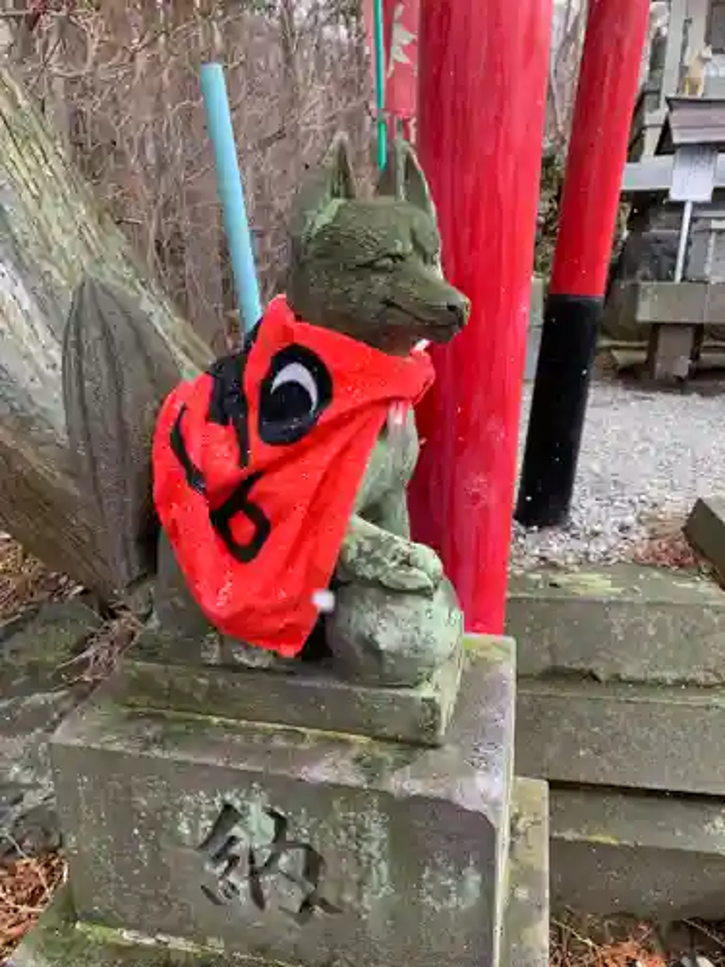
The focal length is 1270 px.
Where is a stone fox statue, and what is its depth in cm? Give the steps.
Position in the image: (281, 443)
Opposite edges: (238, 660), (339, 138)
Size in pixels = sqrt((339 - 238)^2 + (660 - 138)^2) = 532 px
Physical size: about 63.3 cm
Distance from the camera = focal length * physical size / size in pixels = 1270 * 63.3 / 532 = 151.1 cm
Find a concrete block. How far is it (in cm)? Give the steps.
Position in the image: (294, 699)
Opposite edges: (116, 679), (449, 710)
Size in pixels = sqrt((449 - 116)^2 + (710 - 679)^2) = 334 px
Physical size: about 42.6 cm
Distance from the camera = focal length * physical size / size in pixels = 1270 * 42.6 / 334 = 162.0 cm
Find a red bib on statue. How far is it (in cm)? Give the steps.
Position in the image: (273, 470)
Opposite edges: (219, 629), (323, 331)
Size in pixels = sqrt((323 - 219)^2 + (629 - 331)^2) = 316 px
Physical size: about 37.1 cm
Distance from the camera = focal length * physical size / size in pixels = 1270 * 37.1 / 316 = 149.1 cm
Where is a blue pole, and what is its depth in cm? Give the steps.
Position in the image: (231, 194)
Opposite edges: (209, 64), (252, 327)
Size in pixels = sqrt((252 - 209)^2 + (327 - 64)^2) = 266 px
Physical size: about 36.0 cm
Distance from the camera = focal length * physical size / size in pixels = 1270 * 36.0 / 266 = 171.9 cm
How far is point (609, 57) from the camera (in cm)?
243.6
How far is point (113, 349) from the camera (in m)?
1.529
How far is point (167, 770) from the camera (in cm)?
161.2
